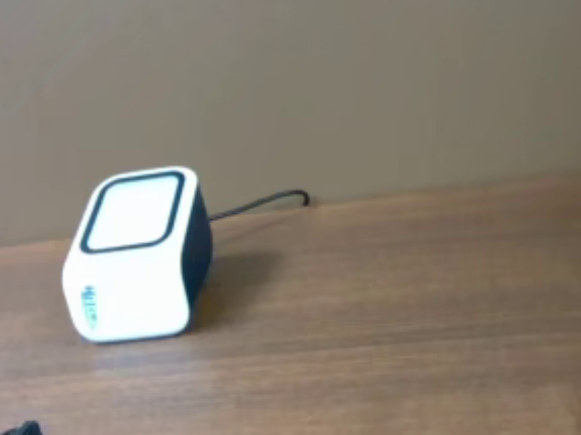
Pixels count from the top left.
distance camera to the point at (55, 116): 0.651 m
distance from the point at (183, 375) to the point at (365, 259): 0.170 m
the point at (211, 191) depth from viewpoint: 0.660 m
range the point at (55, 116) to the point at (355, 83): 0.287 m
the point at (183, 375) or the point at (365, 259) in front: The point at (183, 375)
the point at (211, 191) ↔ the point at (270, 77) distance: 0.131 m
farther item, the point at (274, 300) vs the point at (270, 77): The point at (270, 77)
